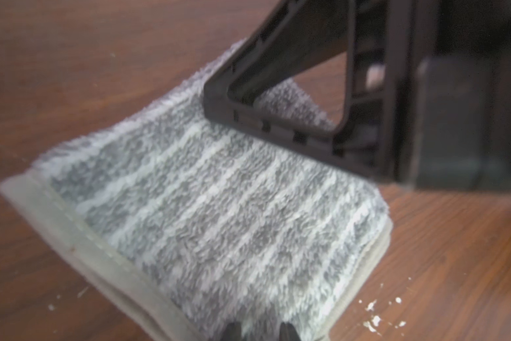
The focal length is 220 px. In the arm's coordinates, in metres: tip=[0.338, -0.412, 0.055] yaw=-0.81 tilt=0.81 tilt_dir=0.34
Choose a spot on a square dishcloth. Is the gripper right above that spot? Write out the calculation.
Square dishcloth: pixel (208, 210)
Where the gripper would land: (250, 312)
Gap right in the picture ≈ -0.021 m
Gap up in the picture ≈ 0.043 m
Picture right, in the arm's axes = (cos(yaw), sin(yaw)) = (cos(-0.81), sin(-0.81)) = (0.689, -0.724)
Picture up, in the arm's axes = (-sin(yaw), cos(yaw)) = (0.724, 0.689)
Move = gap right · picture right + gap up · picture up = -0.021 · (0.689, -0.724) + 0.043 · (0.724, 0.689) = (0.017, 0.045) m
Target = tip + move = (0.338, -0.412) + (0.017, 0.045) = (0.355, -0.367) m
Distance to move = √(0.017² + 0.045²) = 0.048 m
Lined up (within 0.02 m)? 0.048 ≥ 0.02, so no
